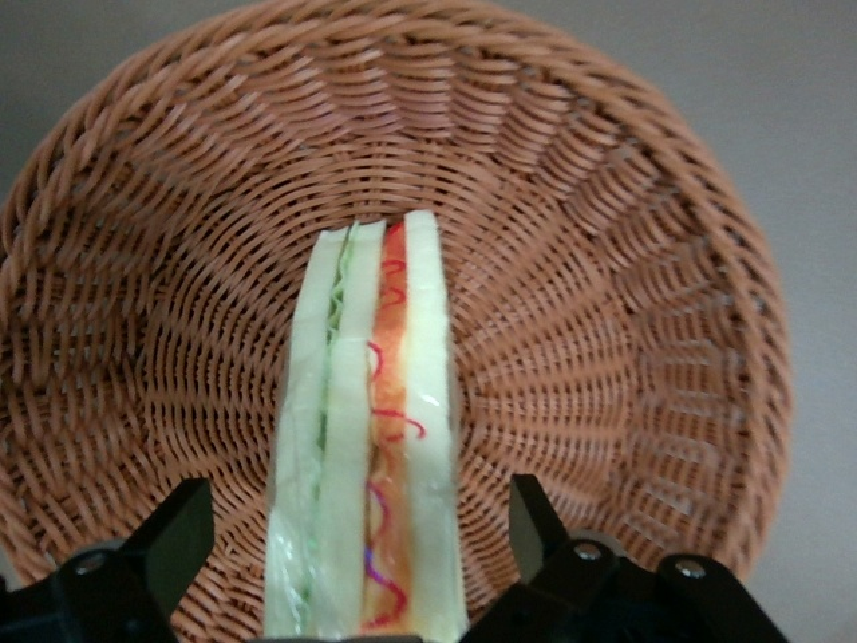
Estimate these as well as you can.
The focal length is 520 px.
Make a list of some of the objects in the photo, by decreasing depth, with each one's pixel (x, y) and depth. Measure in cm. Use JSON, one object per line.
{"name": "brown wicker basket", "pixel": [620, 335], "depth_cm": 21.8}
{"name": "wrapped sandwich", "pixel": [363, 537], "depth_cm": 14.0}

